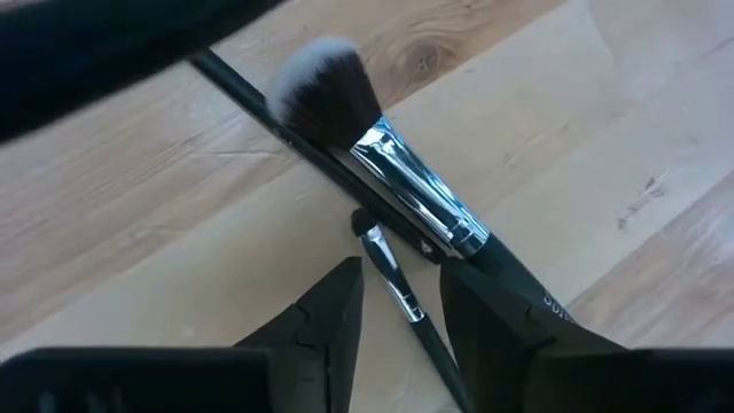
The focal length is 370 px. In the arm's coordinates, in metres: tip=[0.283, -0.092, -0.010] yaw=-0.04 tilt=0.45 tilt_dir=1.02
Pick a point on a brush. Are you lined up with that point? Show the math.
Brush: at (365, 227)
Spot straight below the gripper: (403, 275)
Gap right in the picture ≈ -0.012 m
Gap up in the picture ≈ 0.014 m
Picture right, in the arm's axes = (cos(yaw), sin(yaw)) = (cos(-0.04), sin(-0.04)) = (0.999, -0.040)
Picture up, in the arm's axes = (-sin(yaw), cos(yaw)) = (0.040, 0.999)
Move = gap right × picture right + gap up × picture up = -0.012 × (0.999, -0.040) + 0.014 × (0.040, 0.999) = (-0.011, 0.014) m
Goal = tip + move = (0.283, -0.092) + (-0.011, 0.014) = (0.272, -0.078) m
Length of the move = √((-0.011)² + 0.014²) = 0.018 m
Lined up (within 0.02 m)? 0.018 < 0.02, so yes
